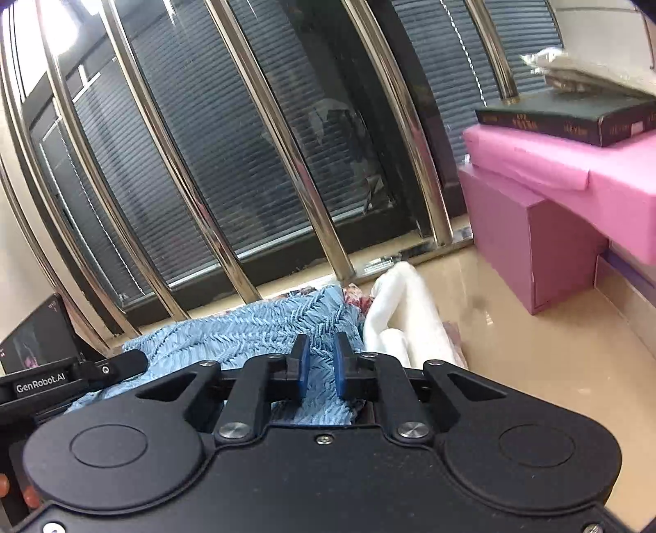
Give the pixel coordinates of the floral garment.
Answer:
(352, 295)

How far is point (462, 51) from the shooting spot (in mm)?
270

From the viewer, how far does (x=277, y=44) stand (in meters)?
0.27

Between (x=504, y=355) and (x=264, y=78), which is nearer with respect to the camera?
(x=504, y=355)

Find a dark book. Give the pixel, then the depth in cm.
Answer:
(565, 119), 12.9 cm

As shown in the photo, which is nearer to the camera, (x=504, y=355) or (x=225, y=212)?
(x=504, y=355)

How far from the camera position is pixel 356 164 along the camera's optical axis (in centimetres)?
34.2

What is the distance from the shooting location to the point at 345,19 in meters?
0.26

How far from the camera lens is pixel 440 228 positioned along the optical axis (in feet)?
1.03

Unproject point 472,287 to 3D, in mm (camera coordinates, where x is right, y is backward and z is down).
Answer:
(138, -257, 19)

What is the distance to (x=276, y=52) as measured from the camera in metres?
0.27

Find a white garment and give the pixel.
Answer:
(402, 311)

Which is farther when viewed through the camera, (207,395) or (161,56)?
(161,56)

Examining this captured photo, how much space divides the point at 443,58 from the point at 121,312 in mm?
594

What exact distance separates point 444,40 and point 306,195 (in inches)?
10.13

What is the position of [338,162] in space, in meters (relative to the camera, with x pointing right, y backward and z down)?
(0.019, -0.339, -0.121)

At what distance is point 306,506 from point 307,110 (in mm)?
347

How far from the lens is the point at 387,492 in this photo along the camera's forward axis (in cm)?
3.9

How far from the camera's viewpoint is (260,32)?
25.9cm

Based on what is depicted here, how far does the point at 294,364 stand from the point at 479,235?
264mm
